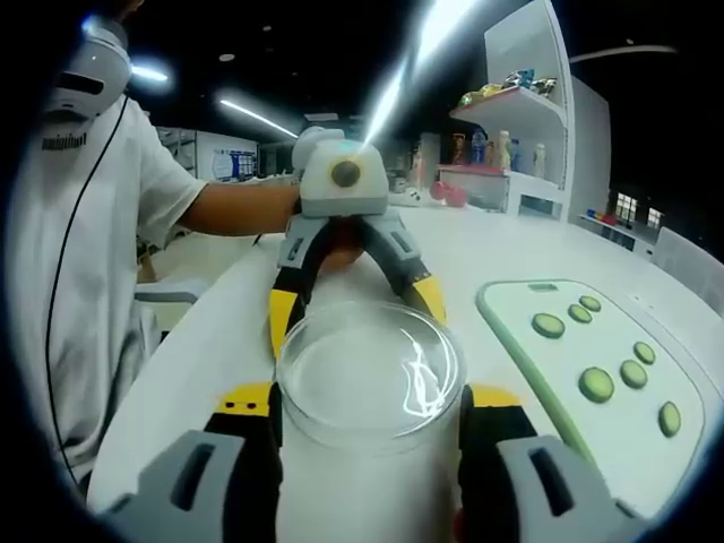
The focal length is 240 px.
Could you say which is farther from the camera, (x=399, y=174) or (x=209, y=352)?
(x=399, y=174)

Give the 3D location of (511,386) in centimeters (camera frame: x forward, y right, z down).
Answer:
(11.7, 8.5, 7.1)

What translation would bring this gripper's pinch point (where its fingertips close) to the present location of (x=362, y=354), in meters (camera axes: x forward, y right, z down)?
(0.015, -0.019, -0.004)

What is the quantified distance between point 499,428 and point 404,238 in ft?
0.531

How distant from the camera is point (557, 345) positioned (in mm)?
137

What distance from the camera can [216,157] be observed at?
4609mm

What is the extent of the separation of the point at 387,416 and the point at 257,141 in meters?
7.756

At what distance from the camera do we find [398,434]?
94 mm

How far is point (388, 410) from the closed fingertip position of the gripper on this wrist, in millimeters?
25

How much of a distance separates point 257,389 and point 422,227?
1.418ft

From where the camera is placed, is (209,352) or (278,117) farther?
(278,117)

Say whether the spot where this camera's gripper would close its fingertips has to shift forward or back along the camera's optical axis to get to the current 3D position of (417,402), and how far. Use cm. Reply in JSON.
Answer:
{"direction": "back", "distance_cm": 2.1}

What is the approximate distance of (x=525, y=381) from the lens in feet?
0.389

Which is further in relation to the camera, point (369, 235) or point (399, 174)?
point (399, 174)

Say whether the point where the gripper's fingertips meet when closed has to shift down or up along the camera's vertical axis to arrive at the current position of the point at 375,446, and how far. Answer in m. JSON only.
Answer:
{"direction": "down", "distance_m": 0.025}

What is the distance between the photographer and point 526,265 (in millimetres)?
300

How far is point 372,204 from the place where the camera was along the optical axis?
0.200 meters

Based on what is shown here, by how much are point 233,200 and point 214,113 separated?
19.014 feet

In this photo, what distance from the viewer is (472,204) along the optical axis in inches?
32.33

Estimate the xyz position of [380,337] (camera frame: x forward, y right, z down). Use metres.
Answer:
(0.149, 0.004, 0.042)

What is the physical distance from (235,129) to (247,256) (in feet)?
21.357

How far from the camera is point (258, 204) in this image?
27.7 cm

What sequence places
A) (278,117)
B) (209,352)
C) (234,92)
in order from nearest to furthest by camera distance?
(209,352), (234,92), (278,117)

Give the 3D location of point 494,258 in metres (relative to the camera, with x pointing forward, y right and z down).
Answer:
(0.320, 0.178, -0.020)

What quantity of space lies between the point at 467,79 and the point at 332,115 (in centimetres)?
352.8

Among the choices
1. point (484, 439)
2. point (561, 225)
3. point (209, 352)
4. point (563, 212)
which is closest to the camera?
point (484, 439)

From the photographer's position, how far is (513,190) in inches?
28.92
